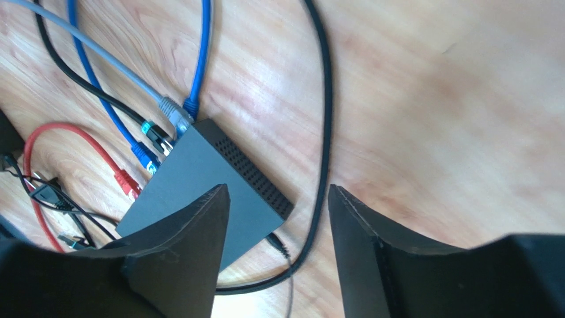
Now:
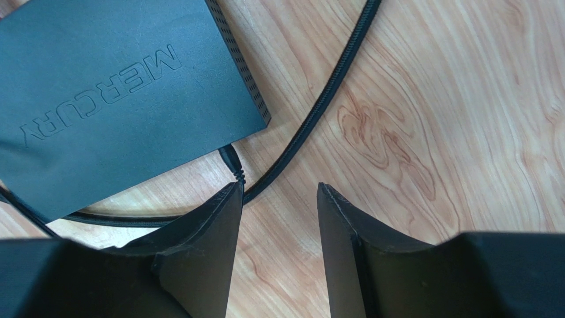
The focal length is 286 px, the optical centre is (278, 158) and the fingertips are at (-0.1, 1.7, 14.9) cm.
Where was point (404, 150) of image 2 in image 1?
[402, 209]
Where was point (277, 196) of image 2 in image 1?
[320, 259]
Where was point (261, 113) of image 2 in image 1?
[279, 211]
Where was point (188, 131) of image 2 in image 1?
[241, 232]
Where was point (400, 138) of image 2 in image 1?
[394, 200]
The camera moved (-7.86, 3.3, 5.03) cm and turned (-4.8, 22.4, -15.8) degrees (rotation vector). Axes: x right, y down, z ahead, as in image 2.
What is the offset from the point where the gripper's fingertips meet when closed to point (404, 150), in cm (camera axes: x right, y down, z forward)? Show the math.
In image 1: (402, 209)
Lens distortion: small
Without the rotation = (402, 209) rotated by (4.8, -22.4, 15.8) degrees = (270, 196)
Parallax in x = 270 - 404 = -134 px
Pixels from centre = 270 - 278 = -8 px
Depth = (focal length * move right - pixels from centre * move ahead) / parallax = (286 * (-7.86) - (-8) * 5.03) / (-134) = (-2247.96 - (-40.24)) / (-134) = -2207.72 / (-134) = 16.5 cm
Right of the camera = (x - centre x) * depth / focal length = (404 - 278) * 16.5 / 286 = 7.3 cm
Down from the camera = (y - centre y) * depth / focal length = (150 - 158) * 16.5 / 286 = -0.5 cm
Offset = (right, down, depth) - fingertips = (7.3, -0.5, 16.5) - (-0.1, 1.7, 14.9) = (7.4, -2.2, 1.6) cm
Is that point where the fingertips would close? no
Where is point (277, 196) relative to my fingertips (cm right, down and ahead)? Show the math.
In image 1: (320, 259)
Lens distortion: small
Without the rotation = (320, 259) rotated by (4.8, -22.4, 15.8) degrees = (182, 228)
Parallax in x = 182 - 277 = -95 px
Pixels from centre = 182 - 278 = -96 px
Depth = (focal length * move right - pixels from centre * move ahead) / parallax = (286 * (-7.86) - (-96) * 5.03) / (-95) = (-2247.96 - (-482.88)) / (-95) = -1765.08 / (-95) = 18.6 cm
Right of the camera = (x - centre x) * depth / focal length = (277 - 278) * 18.6 / 286 = -0.1 cm
Down from the camera = (y - centre y) * depth / focal length = (196 - 158) * 18.6 / 286 = 2.5 cm
Offset = (right, down, depth) - fingertips = (-0.1, 2.5, 18.6) - (-0.1, 1.7, 14.9) = (0.0, 0.8, 3.7) cm
Is that point where the fingertips would close? no
